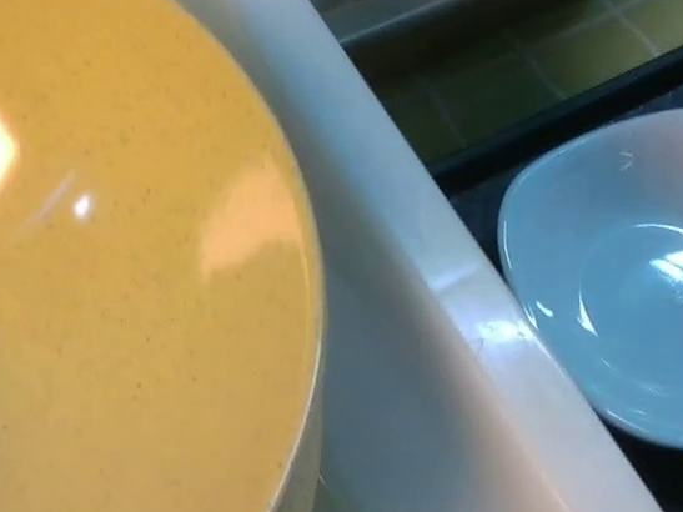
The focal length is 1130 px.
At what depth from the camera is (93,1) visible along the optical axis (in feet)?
0.82

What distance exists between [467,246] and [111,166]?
0.09 m

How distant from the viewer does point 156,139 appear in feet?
0.82

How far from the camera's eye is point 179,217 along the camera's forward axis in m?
0.25

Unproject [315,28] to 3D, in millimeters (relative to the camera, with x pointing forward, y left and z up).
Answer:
(301, 7, 61)

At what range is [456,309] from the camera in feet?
0.86

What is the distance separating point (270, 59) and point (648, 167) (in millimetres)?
192

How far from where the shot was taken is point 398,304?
0.905 ft

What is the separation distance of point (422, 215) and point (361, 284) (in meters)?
0.03

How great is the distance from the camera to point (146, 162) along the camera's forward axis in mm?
251

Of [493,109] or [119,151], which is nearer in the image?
[119,151]

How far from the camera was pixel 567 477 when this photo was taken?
0.24 m

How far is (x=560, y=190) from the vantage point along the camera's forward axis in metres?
0.42

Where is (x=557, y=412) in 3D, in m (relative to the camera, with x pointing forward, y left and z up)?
(0.248, -0.048, -0.035)

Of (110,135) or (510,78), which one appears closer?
(110,135)

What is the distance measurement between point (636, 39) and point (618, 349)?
0.512ft

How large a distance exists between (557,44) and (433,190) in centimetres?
23.0

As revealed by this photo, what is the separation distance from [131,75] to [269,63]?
0.06 meters

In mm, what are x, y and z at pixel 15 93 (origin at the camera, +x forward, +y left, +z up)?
(265, 75, 37)

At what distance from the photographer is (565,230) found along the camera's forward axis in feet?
1.39
